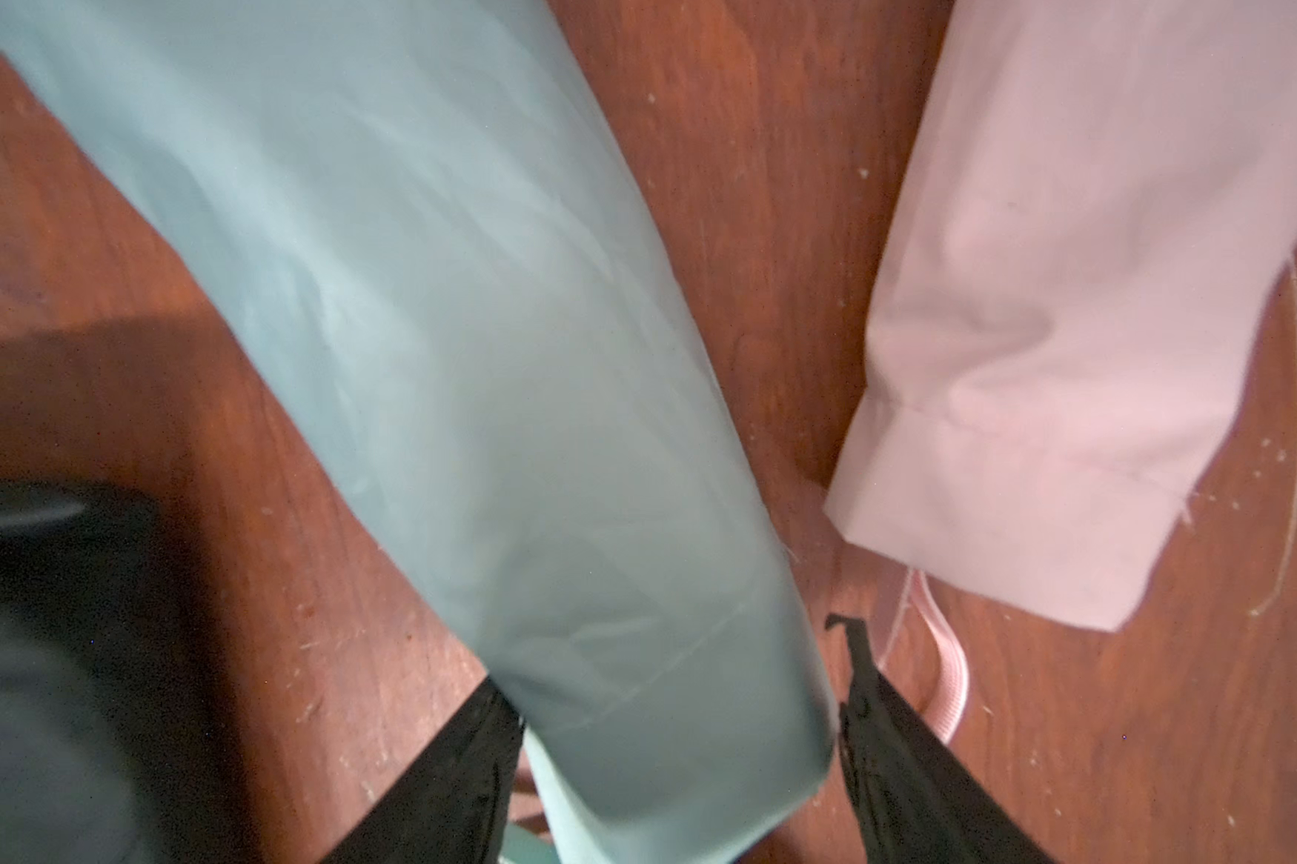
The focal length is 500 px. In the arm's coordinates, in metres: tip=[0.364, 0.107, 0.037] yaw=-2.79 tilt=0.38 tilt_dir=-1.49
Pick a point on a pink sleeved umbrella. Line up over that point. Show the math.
Pink sleeved umbrella: pixel (1077, 322)
Spot straight below the gripper: (688, 630)
Error right in the picture ~ 0.061 m
Error up in the picture ~ 0.066 m
Picture right, in the arm's axes = (cos(yaw), sin(yaw)) = (cos(-2.79), sin(-2.79)) = (-0.939, -0.344)
Picture up, in the arm's axes = (-sin(yaw), cos(yaw)) = (0.344, -0.939)
Move = error right * picture right + error up * picture up = 0.061 * (-0.939, -0.344) + 0.066 * (0.344, -0.939) = (-0.035, -0.083) m
New position = tip + move = (0.364, 0.107) + (-0.035, -0.083) = (0.329, 0.024) m
Distance to move = sqrt((-0.035)**2 + (-0.083)**2) = 0.090 m
Lined up to begin with (within 0.02 m)? 0.090 >= 0.02, so no
